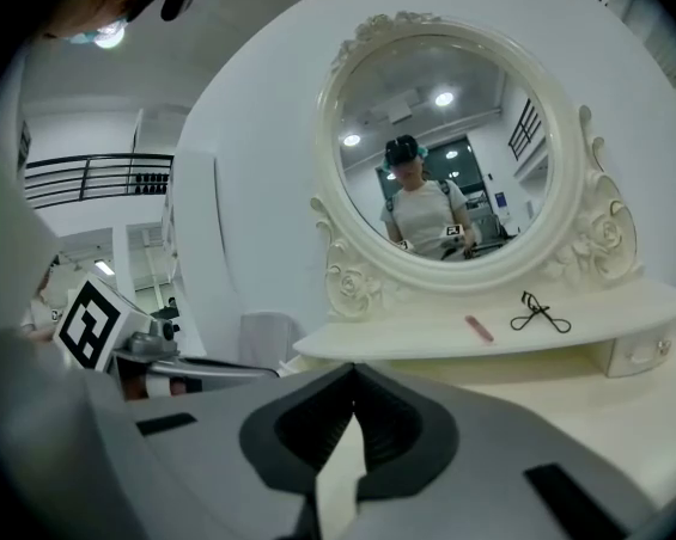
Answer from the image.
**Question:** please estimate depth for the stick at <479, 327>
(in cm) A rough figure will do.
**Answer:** approx. 22 cm

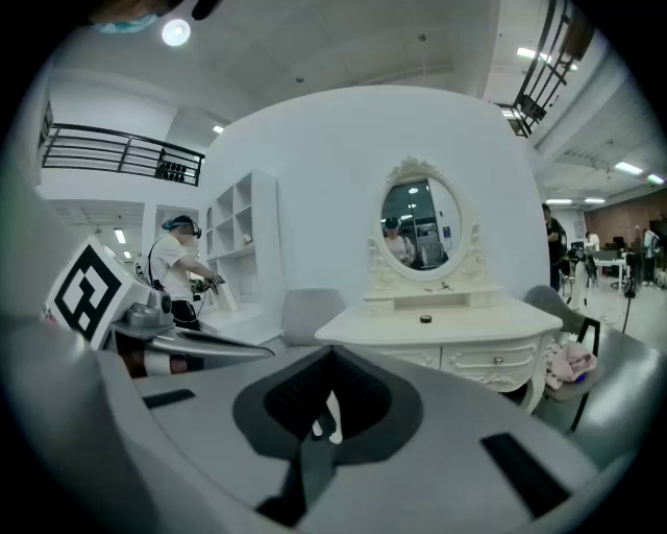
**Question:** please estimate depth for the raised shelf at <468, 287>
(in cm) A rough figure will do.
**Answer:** approx. 65 cm

